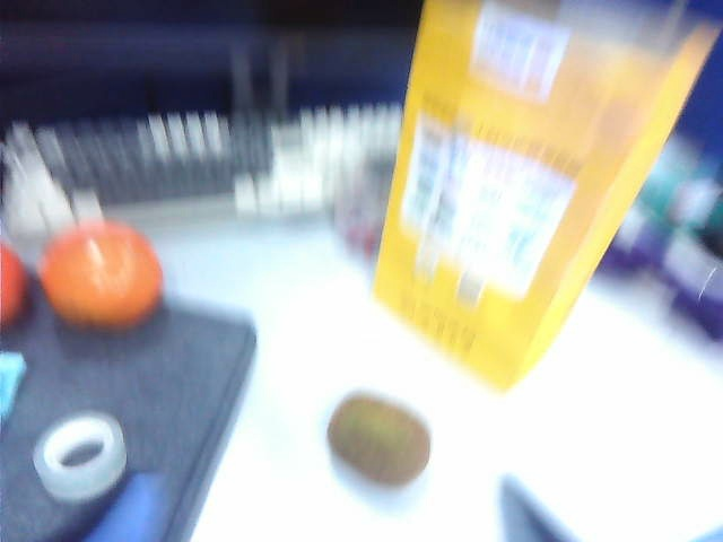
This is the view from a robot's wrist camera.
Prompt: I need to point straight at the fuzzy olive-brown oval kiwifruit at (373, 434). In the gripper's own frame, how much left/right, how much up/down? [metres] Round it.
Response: right by 0.01 m, down by 0.17 m

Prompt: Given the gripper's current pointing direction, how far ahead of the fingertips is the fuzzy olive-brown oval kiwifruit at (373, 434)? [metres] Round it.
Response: 0.17 m

